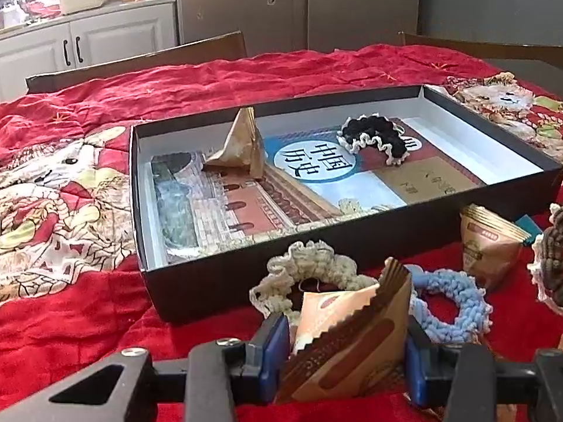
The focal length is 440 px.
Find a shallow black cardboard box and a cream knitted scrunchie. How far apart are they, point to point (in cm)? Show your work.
Shallow black cardboard box: pixel (185, 291), depth ≈ 22.3 cm
Cream knitted scrunchie: pixel (309, 259), depth ≈ 23.3 cm
Offset in the image plane ≈ 6.9 cm
Depth offset = 23.3 − 22.3 = 1.0 cm
Distance = √(offset in the image plane² + depth offset²) = √(6.9² + 1.0²) = 7.0 cm
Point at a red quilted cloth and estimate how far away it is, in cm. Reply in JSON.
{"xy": [71, 302], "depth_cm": 23.6}
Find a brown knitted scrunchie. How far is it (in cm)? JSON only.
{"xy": [559, 291], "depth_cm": 19.9}
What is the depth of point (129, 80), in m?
0.585
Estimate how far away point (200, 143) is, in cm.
39.4
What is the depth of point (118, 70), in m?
0.745
